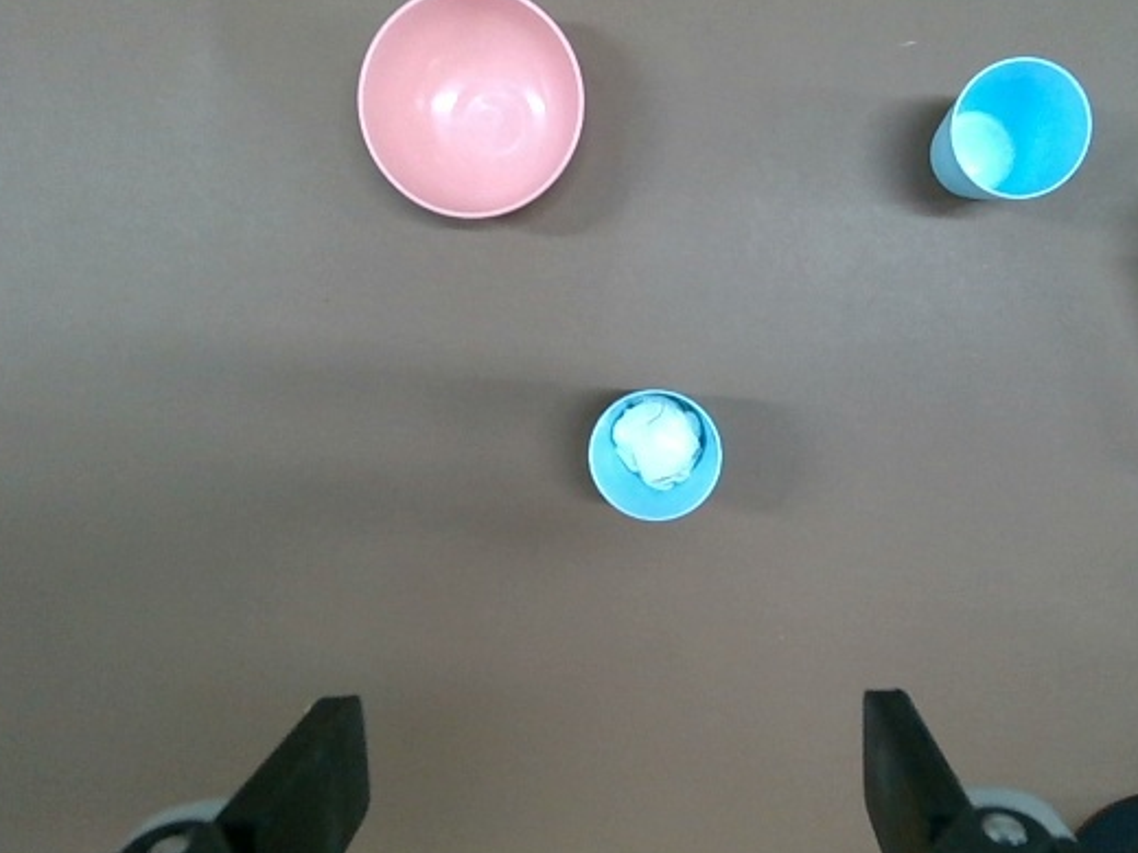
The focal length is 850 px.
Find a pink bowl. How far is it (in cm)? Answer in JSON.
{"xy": [471, 99], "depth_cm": 53.0}
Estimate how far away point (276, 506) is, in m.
0.579
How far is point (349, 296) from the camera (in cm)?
56.2
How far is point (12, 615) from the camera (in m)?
0.593
